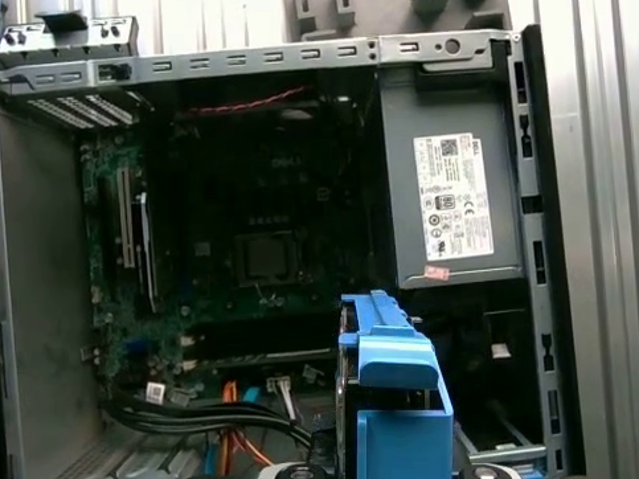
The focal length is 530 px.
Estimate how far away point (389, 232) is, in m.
0.344
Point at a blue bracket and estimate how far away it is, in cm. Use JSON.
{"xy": [404, 447], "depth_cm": 11.0}
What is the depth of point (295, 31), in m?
0.478
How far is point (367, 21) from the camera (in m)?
0.482
